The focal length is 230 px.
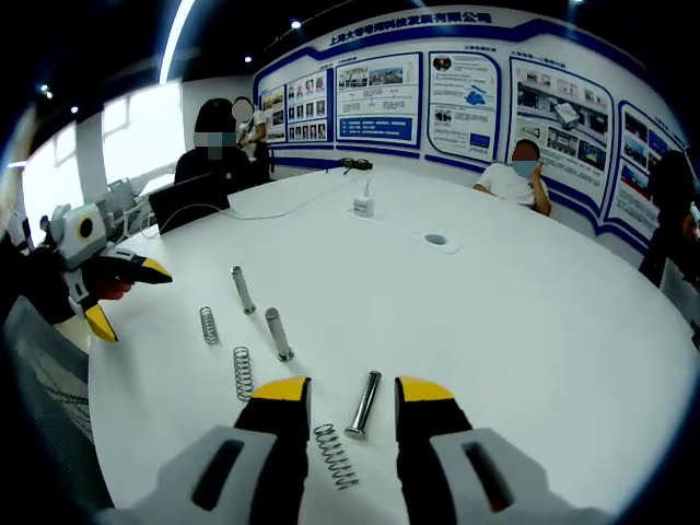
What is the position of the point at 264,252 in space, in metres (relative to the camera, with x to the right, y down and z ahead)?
(-0.150, -0.031, 0.363)

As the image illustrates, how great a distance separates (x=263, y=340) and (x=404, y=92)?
2.434m

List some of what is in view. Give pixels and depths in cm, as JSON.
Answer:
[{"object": "spring", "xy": [336, 455], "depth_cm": 12.6}]

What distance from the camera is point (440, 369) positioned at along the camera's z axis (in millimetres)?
188

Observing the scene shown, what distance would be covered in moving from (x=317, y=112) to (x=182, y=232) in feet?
9.715

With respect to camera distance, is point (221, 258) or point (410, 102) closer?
point (221, 258)

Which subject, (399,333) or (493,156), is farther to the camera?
(493,156)

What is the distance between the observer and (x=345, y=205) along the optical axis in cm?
55.2

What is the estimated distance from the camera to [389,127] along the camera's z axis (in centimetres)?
204.3

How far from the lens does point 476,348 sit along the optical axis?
20.4 cm

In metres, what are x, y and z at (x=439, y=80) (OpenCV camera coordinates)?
(0.762, -1.707, 1.435)

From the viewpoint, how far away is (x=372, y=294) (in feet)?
0.909

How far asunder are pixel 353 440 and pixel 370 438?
12 mm

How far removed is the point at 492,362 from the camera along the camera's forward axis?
7.36 inches

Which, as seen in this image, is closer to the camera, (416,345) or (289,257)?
(416,345)

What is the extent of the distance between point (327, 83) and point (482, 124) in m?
2.017

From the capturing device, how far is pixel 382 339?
0.220 m

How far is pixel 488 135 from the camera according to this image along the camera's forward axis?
4.699ft
